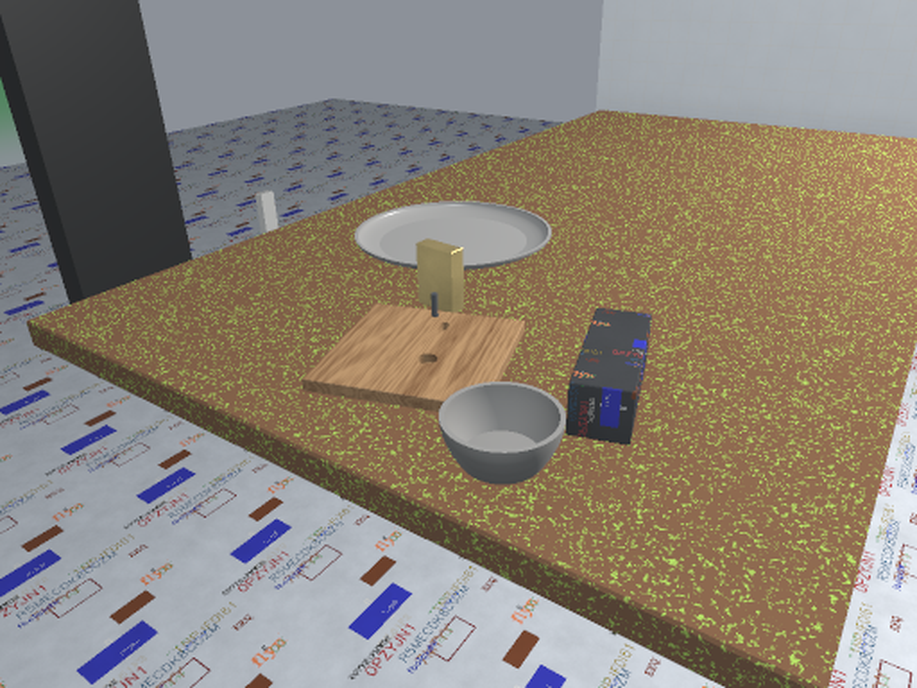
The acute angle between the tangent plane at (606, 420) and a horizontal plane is 90°.
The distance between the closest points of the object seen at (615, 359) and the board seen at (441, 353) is 0.06 m.
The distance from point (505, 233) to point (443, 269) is 0.23 m.
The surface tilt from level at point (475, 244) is 0°.
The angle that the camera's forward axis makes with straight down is 62°.
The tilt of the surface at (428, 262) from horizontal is 90°.
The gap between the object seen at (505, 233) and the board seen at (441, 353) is 0.09 m.
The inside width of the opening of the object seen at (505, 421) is 0.08 m.
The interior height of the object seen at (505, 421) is 0.03 m.
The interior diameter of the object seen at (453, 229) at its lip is 0.23 m.
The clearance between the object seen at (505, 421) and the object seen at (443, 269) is 0.19 m.
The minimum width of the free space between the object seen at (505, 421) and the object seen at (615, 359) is 0.01 m.
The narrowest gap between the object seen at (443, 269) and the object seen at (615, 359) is 0.15 m.
